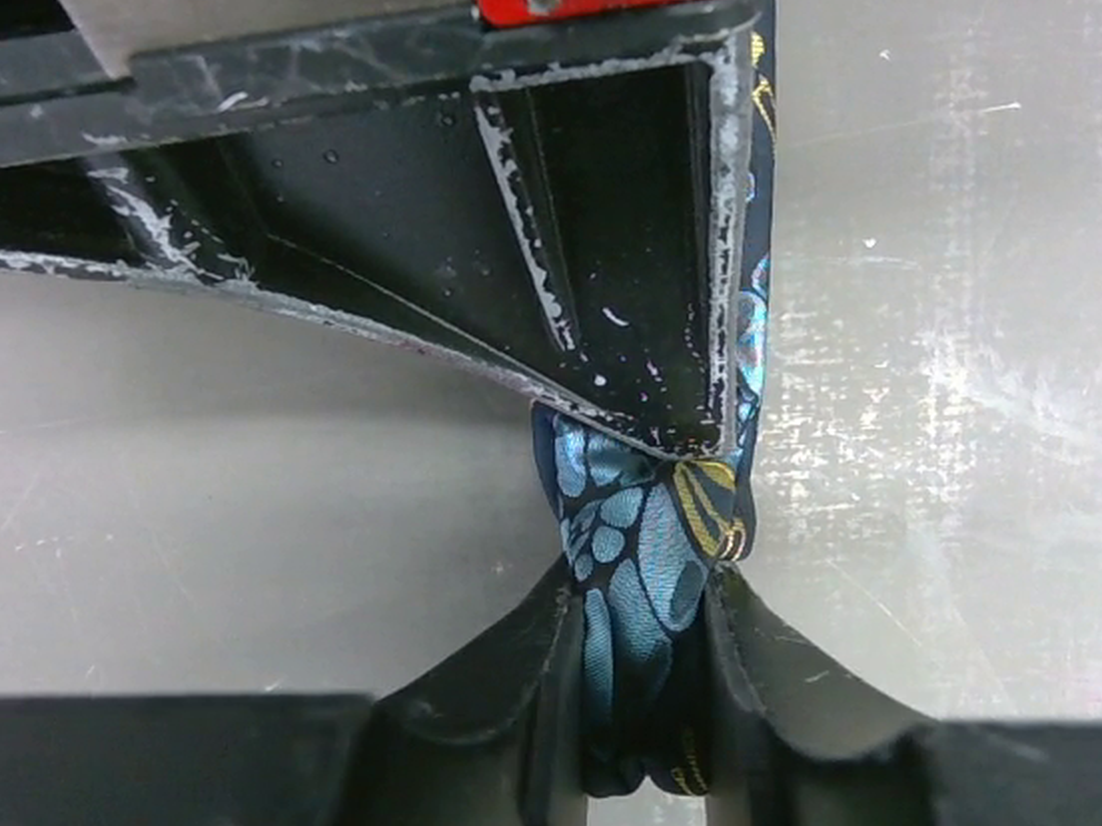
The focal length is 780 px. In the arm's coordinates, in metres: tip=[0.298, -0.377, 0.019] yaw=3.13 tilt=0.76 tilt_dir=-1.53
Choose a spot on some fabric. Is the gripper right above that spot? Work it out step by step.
Fabric: at (651, 523)
Going straight down, the gripper lands at: (646, 564)
Error right in the image ≈ 0.003 m
Error up in the image ≈ 0.014 m
Image right, in the arm's axes = (cos(yaw), sin(yaw)) = (cos(3.13), sin(3.13)) = (-1.000, 0.012)
Image up, in the arm's axes = (-sin(yaw), cos(yaw)) = (-0.012, -1.000)
Move = error right × image right + error up × image up = 0.003 × (-1.000, 0.012) + 0.014 × (-0.012, -1.000) = (-0.003, -0.014) m
Goal = tip + move = (0.298, -0.377) + (-0.003, -0.014) = (0.295, -0.391) m
Length of the move = √((-0.003)² + (-0.014)²) = 0.014 m
Lined up (within 0.02 m)? 0.014 < 0.02, so yes
